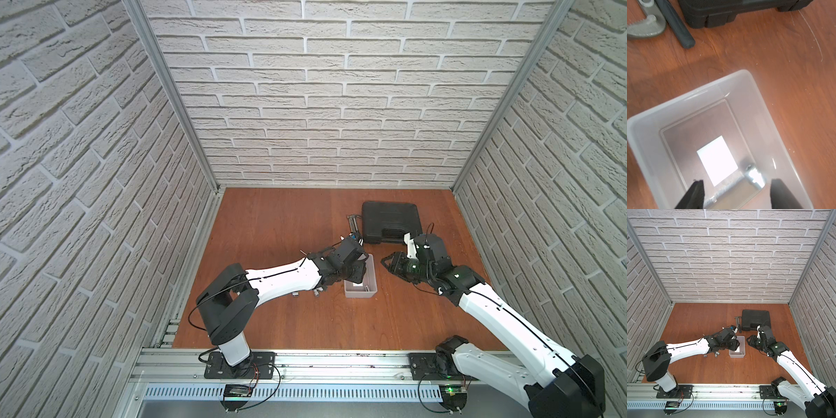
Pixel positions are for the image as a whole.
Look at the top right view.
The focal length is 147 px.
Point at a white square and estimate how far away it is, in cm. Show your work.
Location: (716, 159)
Opposite edges: (708, 143), (726, 177)
Span in pixels = sqrt((726 - 708)**2 + (177 - 143)**2) = 38 px
True span ~ 4.7 cm
Distance from the camera = focal length * true span / span in pixels = 147 * 4.7 / 38 = 18.2 cm
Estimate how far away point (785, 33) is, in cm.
26.7
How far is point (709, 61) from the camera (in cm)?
21.0
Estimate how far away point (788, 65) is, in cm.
25.6
